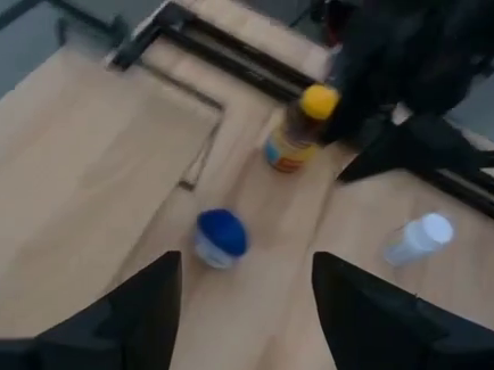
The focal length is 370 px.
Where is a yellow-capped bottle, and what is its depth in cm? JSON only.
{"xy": [291, 146], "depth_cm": 53.0}
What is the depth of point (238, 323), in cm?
46.9
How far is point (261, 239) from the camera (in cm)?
52.7
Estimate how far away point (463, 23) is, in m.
0.262
